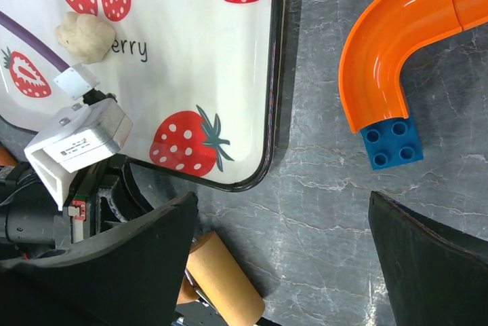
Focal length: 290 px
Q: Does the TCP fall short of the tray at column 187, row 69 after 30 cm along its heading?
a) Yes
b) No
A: b
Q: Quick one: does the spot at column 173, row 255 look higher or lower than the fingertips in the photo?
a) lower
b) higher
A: a
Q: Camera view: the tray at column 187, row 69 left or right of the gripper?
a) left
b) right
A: a
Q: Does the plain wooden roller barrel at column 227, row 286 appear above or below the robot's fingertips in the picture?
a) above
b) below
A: b
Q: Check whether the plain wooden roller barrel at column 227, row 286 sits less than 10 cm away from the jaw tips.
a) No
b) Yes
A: a
